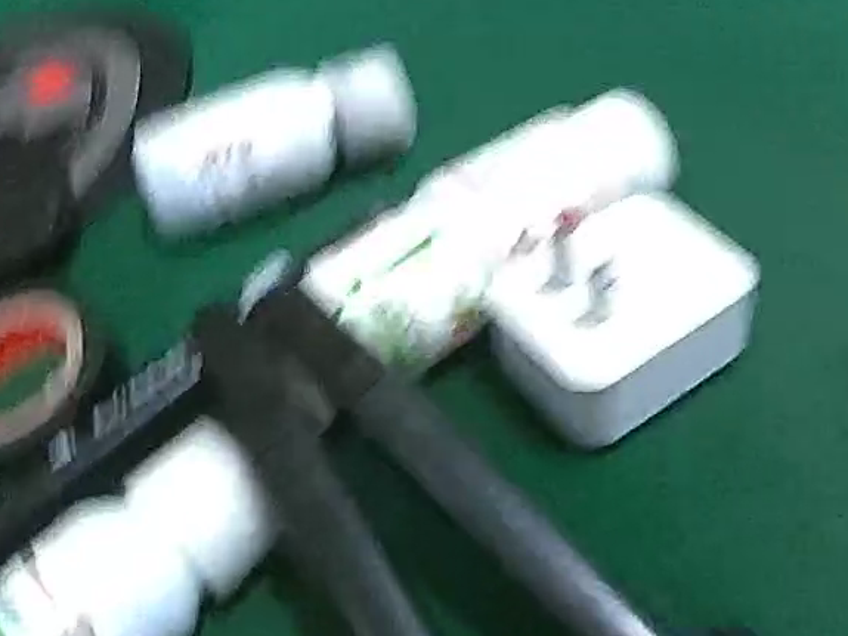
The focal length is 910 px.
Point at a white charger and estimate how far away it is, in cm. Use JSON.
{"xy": [636, 311], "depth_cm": 17.4}
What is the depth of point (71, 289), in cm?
24.3
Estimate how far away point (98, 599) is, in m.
0.159
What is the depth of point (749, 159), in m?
0.232
